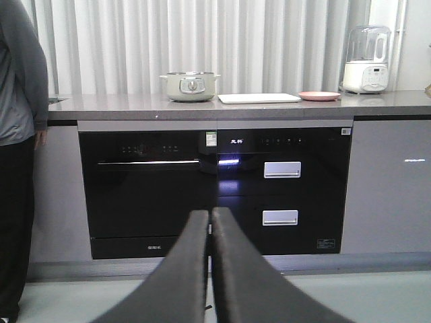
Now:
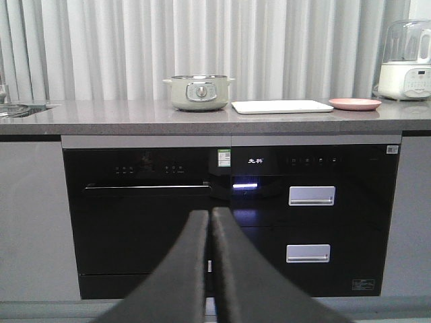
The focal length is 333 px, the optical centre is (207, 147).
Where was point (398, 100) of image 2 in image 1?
[358, 93]
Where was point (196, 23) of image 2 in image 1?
[187, 27]
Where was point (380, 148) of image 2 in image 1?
[336, 130]
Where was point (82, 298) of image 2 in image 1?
[93, 258]
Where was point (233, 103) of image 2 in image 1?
[219, 96]
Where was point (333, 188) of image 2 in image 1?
[299, 163]
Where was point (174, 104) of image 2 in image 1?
[169, 96]
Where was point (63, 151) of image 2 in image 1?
[79, 134]
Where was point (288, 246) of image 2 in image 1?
[264, 212]
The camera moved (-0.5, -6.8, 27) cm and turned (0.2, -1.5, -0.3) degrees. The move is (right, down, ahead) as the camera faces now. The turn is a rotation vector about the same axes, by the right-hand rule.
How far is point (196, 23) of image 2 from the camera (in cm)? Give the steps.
Same point in image 1: (187, 27)
Lens distortion: small
With the camera's turn undone = (187, 27) rotated by (-0.2, 1.5, 0.3) degrees = (196, 28)
Parallax in y = 28 - 23 = 5 px, too small to triangulate
Depth ≈ 168.7 cm
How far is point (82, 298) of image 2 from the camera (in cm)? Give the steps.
Same point in image 1: (93, 258)
Lens distortion: small
With the camera's turn undone = (93, 258) rotated by (-0.2, 1.5, 0.3) degrees = (102, 258)
Parallax in y = 258 - 298 = -40 px
Pixels from centre = 258 - 147 = 111 px
Depth = (focal length · move down - pixels from centre · move ahead) / parallax = (333 · (-6.8) - 111 · 27) / (-40) = (-2264.4 - 2997) / (-40) = -5261.4 / (-40) = 131.5 cm
